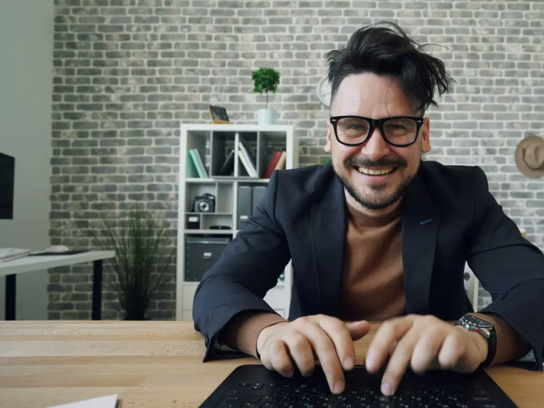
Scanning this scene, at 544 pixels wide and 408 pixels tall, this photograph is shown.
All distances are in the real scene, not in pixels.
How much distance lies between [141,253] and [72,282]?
80cm

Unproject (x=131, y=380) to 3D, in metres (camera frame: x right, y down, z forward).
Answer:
(-0.23, 0.29, 0.63)

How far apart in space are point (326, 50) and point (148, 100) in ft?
5.55

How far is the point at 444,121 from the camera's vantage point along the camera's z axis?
3545mm

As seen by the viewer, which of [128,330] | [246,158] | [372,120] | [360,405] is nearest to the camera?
[360,405]

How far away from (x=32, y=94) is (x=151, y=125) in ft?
3.25

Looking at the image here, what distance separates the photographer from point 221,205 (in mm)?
3469

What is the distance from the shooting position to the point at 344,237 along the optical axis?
1235mm

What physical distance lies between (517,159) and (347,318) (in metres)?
3.04

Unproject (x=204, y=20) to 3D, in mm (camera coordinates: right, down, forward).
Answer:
(-615, -1676, 3562)

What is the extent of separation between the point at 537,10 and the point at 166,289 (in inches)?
164

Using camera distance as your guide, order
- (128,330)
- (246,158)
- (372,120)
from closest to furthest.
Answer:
1. (128,330)
2. (372,120)
3. (246,158)

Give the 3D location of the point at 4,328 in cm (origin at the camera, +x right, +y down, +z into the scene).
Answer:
(-64, 30, 94)

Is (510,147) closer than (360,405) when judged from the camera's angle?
No

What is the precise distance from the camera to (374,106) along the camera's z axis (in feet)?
3.63

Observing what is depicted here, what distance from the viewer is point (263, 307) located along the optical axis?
2.76 feet

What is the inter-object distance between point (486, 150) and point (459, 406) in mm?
3532

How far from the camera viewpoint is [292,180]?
1381 millimetres

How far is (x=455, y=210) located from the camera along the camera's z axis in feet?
3.96

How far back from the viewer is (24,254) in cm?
233

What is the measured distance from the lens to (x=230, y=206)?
3.46 metres

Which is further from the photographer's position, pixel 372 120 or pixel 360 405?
pixel 372 120

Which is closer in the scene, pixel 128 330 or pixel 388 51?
pixel 128 330
